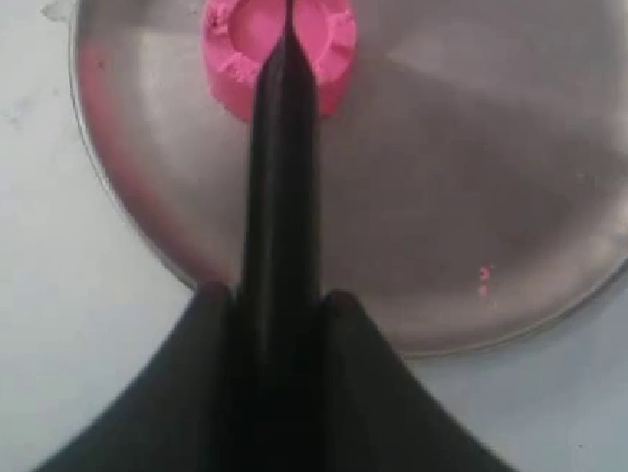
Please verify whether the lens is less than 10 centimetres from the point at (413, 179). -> no
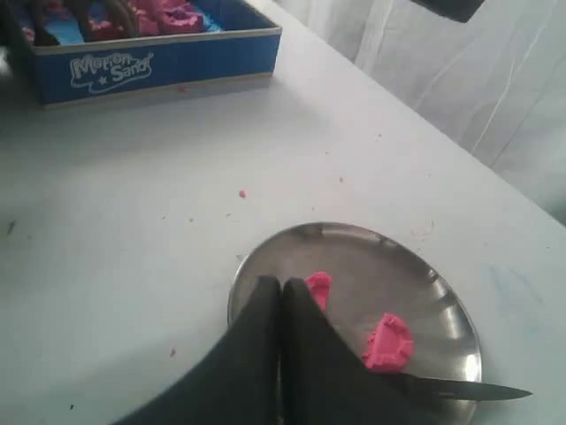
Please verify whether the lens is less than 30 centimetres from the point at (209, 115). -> no
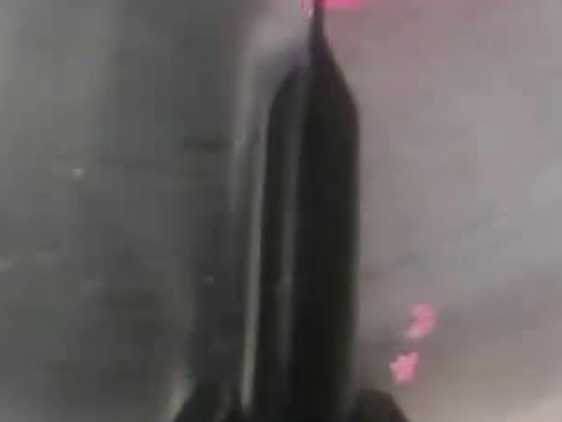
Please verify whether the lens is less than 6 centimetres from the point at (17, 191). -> no
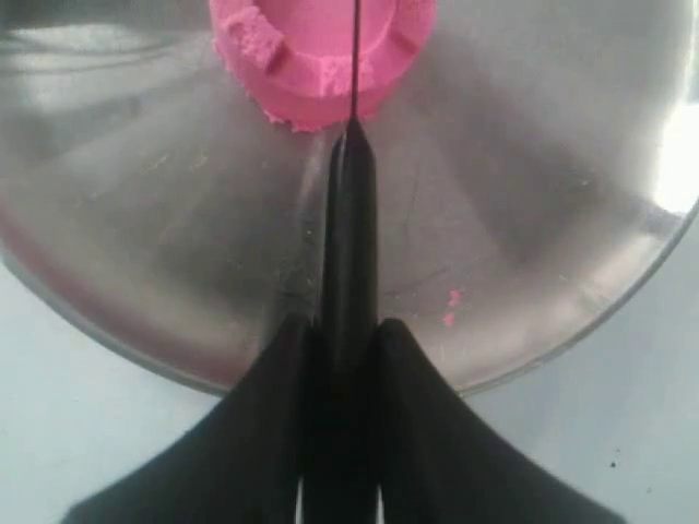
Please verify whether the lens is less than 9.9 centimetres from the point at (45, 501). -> no
